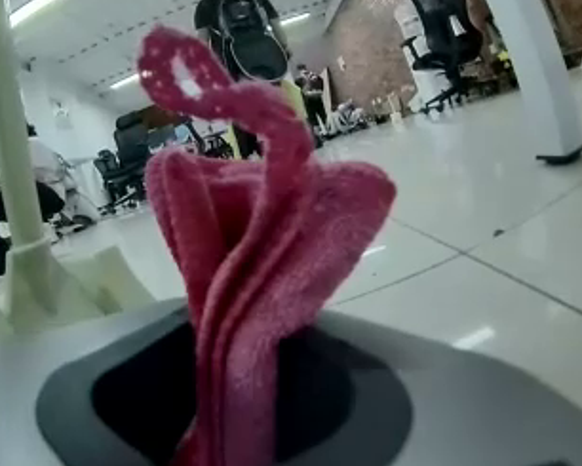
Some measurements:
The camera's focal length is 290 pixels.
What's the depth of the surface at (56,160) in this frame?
5.2 feet
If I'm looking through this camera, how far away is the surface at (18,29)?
6.6 feet
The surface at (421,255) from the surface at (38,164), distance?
7.2 feet
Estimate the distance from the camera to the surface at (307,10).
16.5 feet
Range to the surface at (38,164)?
4.7 feet
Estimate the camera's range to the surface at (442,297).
0.7 feet
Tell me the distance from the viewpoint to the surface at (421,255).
0.9 feet
